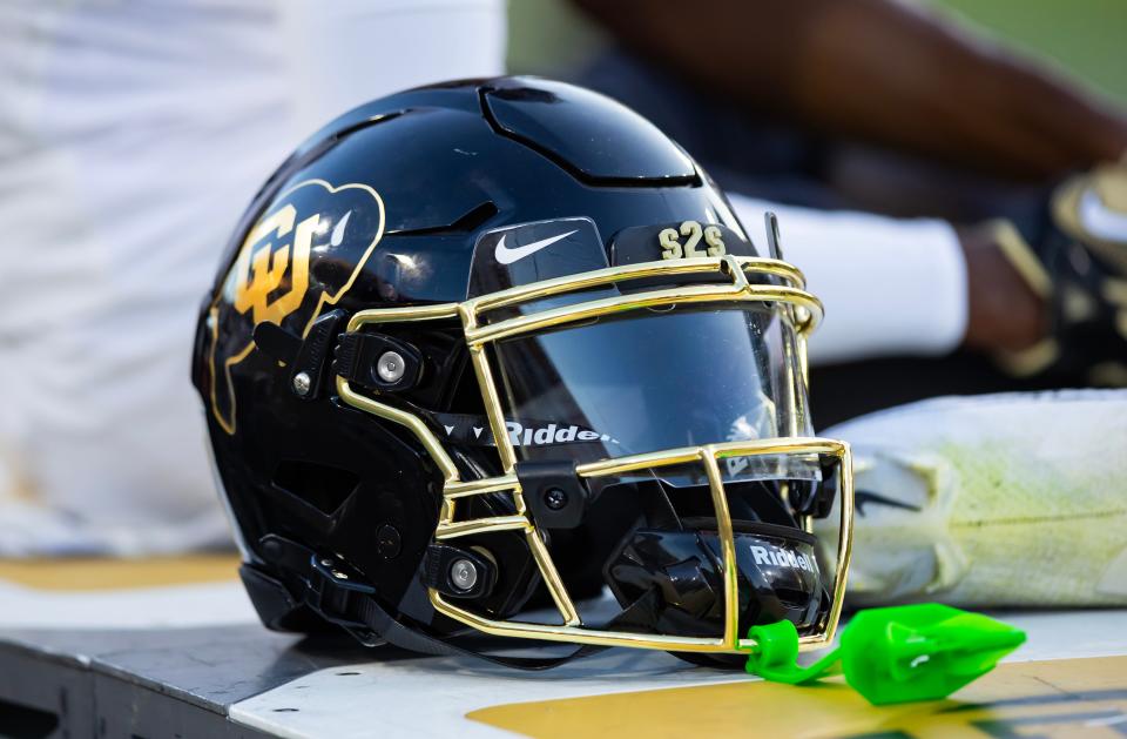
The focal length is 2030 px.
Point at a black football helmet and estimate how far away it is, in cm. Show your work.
Location: (517, 388)
Edge pixels: (230, 247), (845, 548)
Apparent size = sqrt((845 - 230)^2 + (548 - 247)^2) = 685 px
Real size ≈ 31.0 cm
Distance from the camera = focal length * real size / apparent size = 2030 * 31.0 / 685 = 91.9 cm
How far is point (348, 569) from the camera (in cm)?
95.6
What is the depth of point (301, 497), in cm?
97.3
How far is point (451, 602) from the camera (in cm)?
91.6
